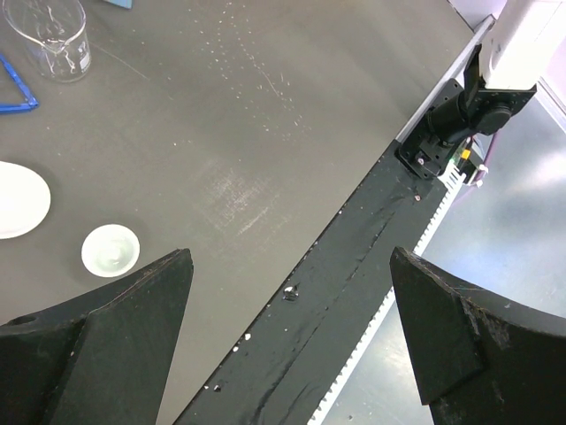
The depth of the spot at pixel (x=218, y=93) is 40.7 centimeters.
Between the spot at pixel (x=402, y=361) and the spot at pixel (x=544, y=271), the lens is nearest to the spot at pixel (x=402, y=361).
The spot at pixel (x=439, y=411) and the spot at pixel (x=163, y=185) are 32.6 centimeters apart.
The camera sees the spot at pixel (x=246, y=386) at a depth of 34.9 centimeters.
Looking at the spot at pixel (x=163, y=185) and the spot at pixel (x=478, y=400), the camera sits closer to the spot at pixel (x=478, y=400).
